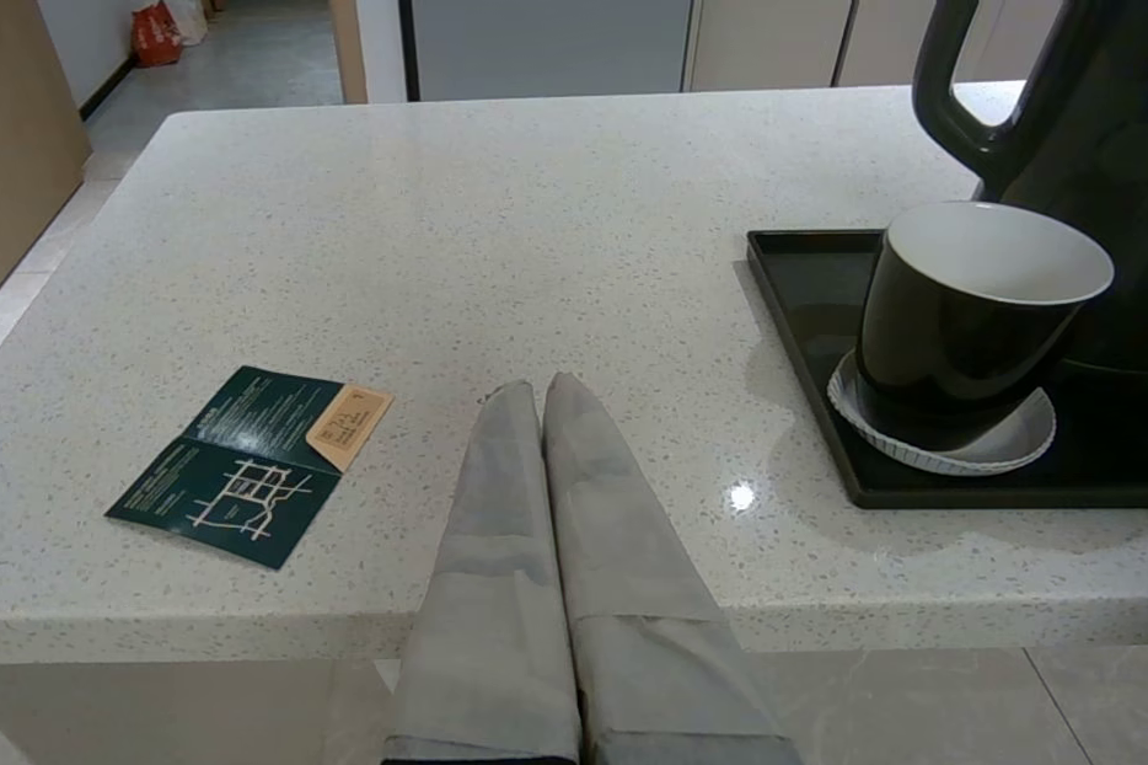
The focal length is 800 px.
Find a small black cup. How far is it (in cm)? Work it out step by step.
Position in the image: (991, 272)
Opposite edges: (934, 449), (1015, 207)
Apparent size = √((1015 - 934)² + (449 - 207)²) = 255 px
Actual size ≈ 11.9 cm
Depth = focal length · actual size / apparent size = 800 · 11.9 / 255 = 37.3 cm
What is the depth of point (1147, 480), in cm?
37.6
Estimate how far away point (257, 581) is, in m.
0.36
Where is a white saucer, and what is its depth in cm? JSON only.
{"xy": [1019, 438], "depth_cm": 38.7}
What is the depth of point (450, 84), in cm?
175.9
